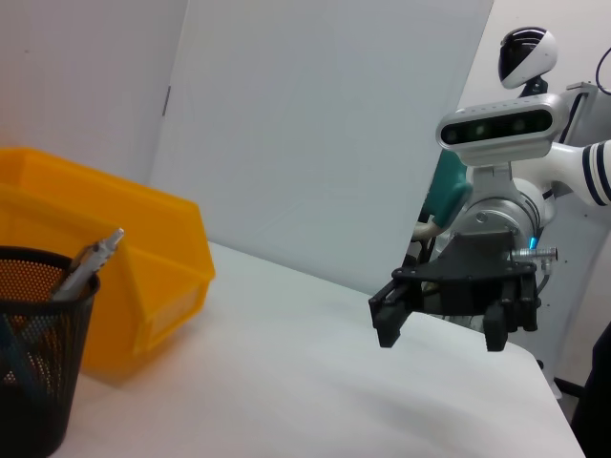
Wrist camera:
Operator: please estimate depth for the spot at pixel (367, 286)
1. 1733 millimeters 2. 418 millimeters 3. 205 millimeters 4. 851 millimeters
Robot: 4. 851 millimeters
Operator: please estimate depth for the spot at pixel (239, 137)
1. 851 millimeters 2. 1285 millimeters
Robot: 1. 851 millimeters
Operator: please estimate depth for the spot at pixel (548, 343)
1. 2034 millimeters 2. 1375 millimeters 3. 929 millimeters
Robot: 1. 2034 millimeters
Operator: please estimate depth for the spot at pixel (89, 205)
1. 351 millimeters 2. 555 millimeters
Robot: 2. 555 millimeters
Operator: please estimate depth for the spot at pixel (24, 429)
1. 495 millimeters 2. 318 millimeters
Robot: 2. 318 millimeters
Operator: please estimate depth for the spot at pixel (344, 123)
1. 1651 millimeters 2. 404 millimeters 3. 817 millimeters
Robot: 3. 817 millimeters
